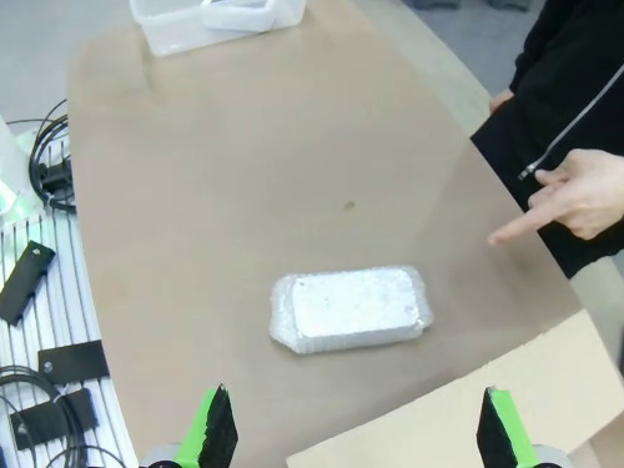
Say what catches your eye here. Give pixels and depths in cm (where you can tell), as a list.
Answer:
- unwrapped clock [351, 308]: 47.6 cm
- clear plastic bin [170, 23]

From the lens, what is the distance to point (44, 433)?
544 mm

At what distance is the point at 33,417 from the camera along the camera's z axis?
558 mm

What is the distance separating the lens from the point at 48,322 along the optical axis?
648mm

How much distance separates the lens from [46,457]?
531mm

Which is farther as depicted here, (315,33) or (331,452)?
(315,33)

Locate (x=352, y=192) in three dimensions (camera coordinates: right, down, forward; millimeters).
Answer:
(55, -57, 619)

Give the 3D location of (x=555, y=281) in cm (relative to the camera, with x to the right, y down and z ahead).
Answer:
(33.6, 6.1, 56.1)

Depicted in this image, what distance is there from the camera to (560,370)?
1.259ft

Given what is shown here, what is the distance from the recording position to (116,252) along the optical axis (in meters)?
0.558

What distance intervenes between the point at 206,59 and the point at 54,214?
1.304ft

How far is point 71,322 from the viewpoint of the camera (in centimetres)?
65.0

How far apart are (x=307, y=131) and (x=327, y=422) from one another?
1.372ft

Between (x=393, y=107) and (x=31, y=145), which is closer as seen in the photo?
(x=393, y=107)

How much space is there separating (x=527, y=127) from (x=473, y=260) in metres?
0.277

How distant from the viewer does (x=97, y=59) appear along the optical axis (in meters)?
0.767

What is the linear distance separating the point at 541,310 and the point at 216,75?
2.059ft

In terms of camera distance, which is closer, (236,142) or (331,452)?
(331,452)
